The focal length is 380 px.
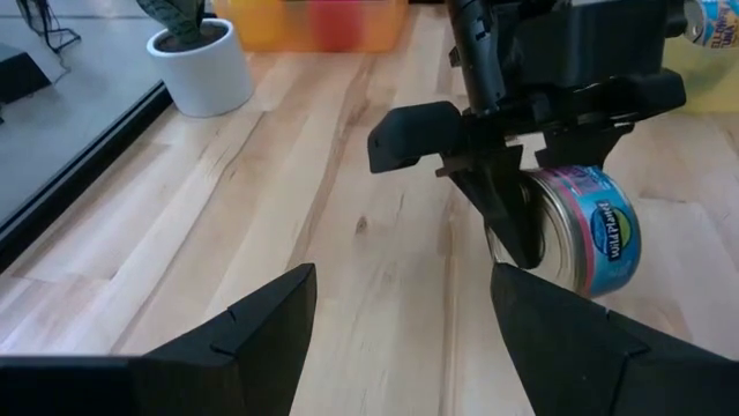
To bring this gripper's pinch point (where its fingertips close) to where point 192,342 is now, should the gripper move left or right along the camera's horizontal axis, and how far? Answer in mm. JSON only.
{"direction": "left", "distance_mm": 40}

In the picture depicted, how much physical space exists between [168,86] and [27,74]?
2829 mm

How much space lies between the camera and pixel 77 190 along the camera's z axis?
350mm

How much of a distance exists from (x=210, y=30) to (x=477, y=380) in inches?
17.21

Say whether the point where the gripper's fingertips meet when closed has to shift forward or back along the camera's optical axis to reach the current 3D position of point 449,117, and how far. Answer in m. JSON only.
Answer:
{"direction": "forward", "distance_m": 0.081}

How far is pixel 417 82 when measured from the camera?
0.444 meters

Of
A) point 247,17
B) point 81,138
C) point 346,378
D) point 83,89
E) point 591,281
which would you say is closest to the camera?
point 591,281

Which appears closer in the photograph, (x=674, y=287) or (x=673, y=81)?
(x=673, y=81)

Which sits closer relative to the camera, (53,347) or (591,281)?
(591,281)

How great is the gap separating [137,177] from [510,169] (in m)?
0.344

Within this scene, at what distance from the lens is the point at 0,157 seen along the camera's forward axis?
6.286ft

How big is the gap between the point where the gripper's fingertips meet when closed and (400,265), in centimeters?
16.3

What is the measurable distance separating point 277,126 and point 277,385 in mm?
362

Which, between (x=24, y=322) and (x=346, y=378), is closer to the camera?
(x=346, y=378)

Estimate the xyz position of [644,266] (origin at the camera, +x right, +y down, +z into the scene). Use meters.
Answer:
(0.186, 0.037, 0.253)

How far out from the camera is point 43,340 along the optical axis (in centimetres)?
25.2

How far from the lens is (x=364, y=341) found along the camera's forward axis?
0.234m

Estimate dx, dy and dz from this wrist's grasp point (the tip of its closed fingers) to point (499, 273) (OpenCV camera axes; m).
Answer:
(0.024, -0.002, -0.008)

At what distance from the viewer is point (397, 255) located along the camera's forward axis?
277mm

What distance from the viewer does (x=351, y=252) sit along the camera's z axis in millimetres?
282

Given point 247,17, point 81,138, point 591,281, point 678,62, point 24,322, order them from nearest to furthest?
point 591,281
point 24,322
point 678,62
point 247,17
point 81,138

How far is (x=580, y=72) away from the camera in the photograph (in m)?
0.161

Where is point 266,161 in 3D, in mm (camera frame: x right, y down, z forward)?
(-104, -49, 365)

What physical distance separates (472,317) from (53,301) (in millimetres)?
302

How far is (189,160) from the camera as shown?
376 mm

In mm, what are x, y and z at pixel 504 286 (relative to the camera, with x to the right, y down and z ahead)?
(34, 19, 97)

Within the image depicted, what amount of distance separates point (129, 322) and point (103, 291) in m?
0.041
